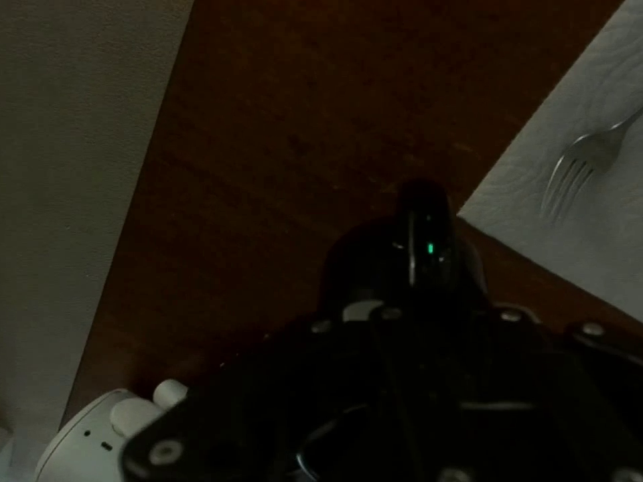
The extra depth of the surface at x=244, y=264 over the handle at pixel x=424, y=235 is 16.5 centimeters.
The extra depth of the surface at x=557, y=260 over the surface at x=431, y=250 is 12.9 centimeters.
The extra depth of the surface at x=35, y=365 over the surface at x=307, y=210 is 137.5 centimeters.
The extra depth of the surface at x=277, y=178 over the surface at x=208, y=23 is 4.1 centimeters.
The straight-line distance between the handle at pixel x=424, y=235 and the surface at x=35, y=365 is 186.0 centimeters.
